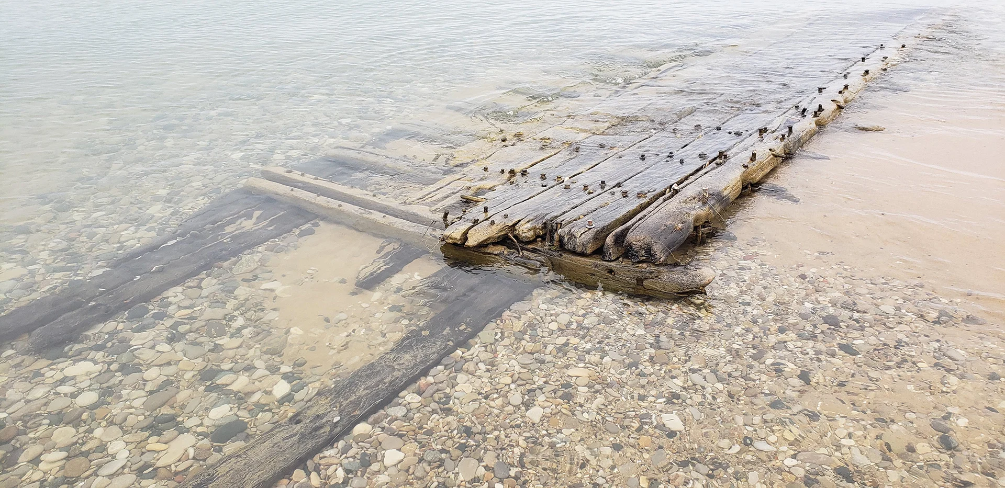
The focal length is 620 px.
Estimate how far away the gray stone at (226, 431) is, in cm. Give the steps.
Edges: (211, 441), (244, 420)
Real size: about 31.2 cm
Apparent size = sqrt((244 - 211)^2 + (441 - 420)^2) = 39 px
Distance = focal length * real size / apparent size = 620 * 31.2 / 39 = 496.0 cm
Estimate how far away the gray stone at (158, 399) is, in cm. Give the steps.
Edges: (143, 407), (177, 389)
Real size: about 33.3 cm
Apparent size = sqrt((177 - 143)^2 + (407 - 389)^2) = 38 px
Distance = focal length * real size / apparent size = 620 * 33.3 / 38 = 543.3 cm
